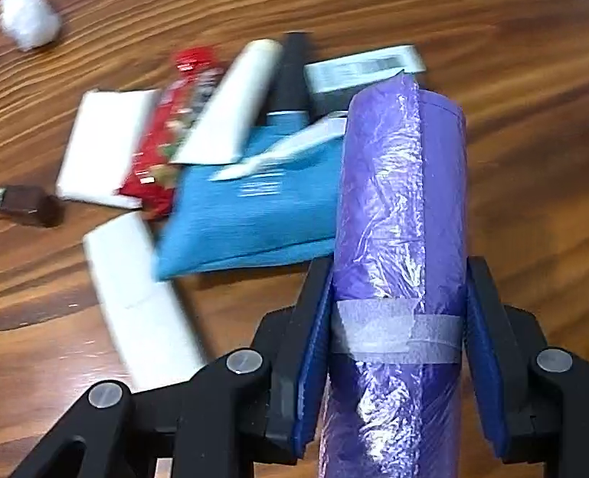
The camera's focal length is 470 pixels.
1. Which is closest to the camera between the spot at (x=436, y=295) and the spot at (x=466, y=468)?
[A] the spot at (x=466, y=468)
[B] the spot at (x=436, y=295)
B
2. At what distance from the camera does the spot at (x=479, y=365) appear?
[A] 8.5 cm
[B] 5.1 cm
A
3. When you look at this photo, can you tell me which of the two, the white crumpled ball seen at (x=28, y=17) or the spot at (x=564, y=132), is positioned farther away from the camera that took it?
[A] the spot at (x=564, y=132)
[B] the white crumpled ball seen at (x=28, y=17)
B
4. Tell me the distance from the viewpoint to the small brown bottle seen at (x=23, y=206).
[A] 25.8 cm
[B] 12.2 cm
A
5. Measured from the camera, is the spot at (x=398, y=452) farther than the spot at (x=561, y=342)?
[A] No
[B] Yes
A
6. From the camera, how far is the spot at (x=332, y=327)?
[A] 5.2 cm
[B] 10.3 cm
B
